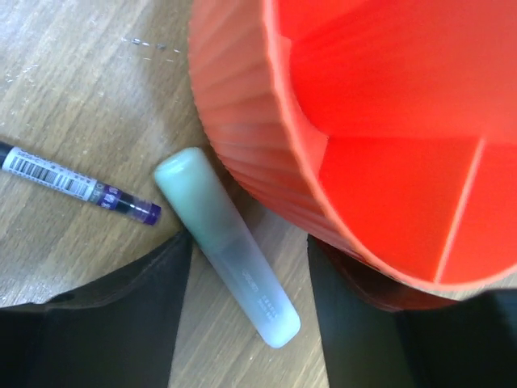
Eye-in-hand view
Measured across, the frosted pale-green tube at (229,246) comes to 2.4 centimetres.
From where the picture was taken, the frosted pale-green tube at (229,246) is about 14.7 centimetres away.
From where the picture was taken, the purple-tipped pen at (77,184) is about 12.2 centimetres away.
